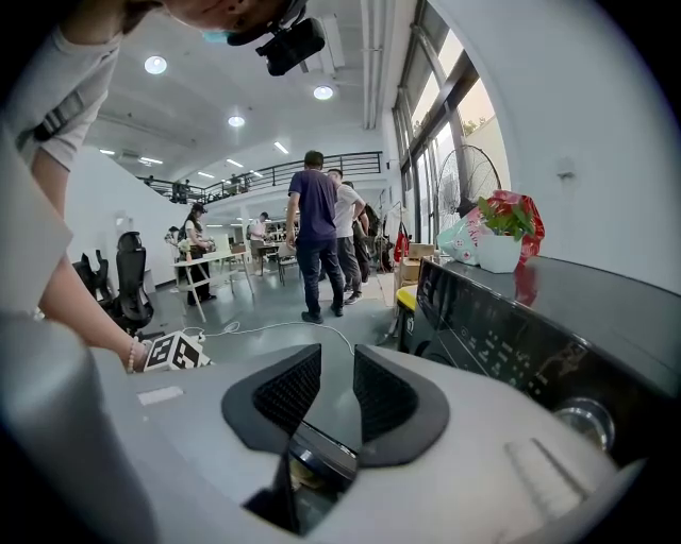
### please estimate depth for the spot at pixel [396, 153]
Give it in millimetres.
3521 mm

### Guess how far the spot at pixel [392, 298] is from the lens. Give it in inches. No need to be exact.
81 in

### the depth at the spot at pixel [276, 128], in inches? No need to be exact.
152 in

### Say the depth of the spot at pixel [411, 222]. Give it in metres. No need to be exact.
3.14 m

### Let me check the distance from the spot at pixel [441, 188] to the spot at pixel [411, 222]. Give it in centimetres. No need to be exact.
122 cm

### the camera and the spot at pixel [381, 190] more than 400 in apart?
no

